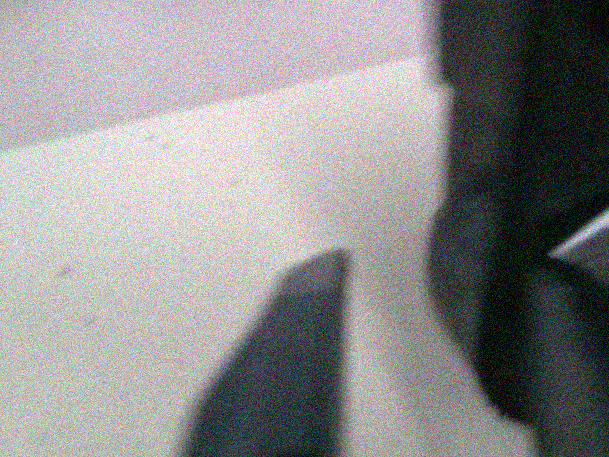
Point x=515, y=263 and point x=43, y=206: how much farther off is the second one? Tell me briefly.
Looks like 12.0 cm.
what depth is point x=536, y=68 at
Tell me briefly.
The camera is 8.2 cm from point x=536, y=68.
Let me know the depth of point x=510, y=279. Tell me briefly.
That's 9.5 cm.
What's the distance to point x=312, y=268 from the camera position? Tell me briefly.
It's roughly 9.8 cm from the lens.
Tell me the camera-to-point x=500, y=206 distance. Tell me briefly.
Somewhere near 9.3 cm.
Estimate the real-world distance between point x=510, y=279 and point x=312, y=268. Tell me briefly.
~3.0 cm
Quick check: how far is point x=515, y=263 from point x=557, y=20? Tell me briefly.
Around 3.5 cm.
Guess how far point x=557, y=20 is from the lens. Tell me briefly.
7.8 cm.
